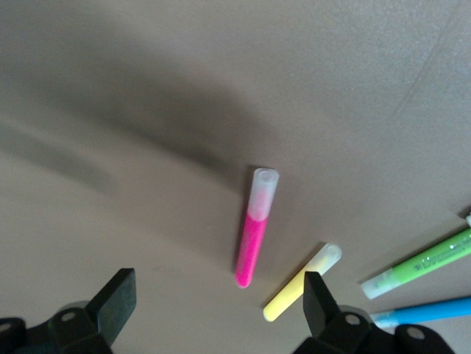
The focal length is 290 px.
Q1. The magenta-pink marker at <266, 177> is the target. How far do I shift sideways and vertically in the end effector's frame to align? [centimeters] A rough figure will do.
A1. Right 3 centimeters, then up 6 centimeters

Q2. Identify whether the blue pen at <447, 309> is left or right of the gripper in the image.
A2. Right

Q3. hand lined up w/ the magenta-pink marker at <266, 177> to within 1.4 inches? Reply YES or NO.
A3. NO

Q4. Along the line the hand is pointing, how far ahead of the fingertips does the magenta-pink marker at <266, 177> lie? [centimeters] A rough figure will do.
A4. 2 centimeters

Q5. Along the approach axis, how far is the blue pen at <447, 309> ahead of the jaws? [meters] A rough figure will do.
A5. 0.13 meters

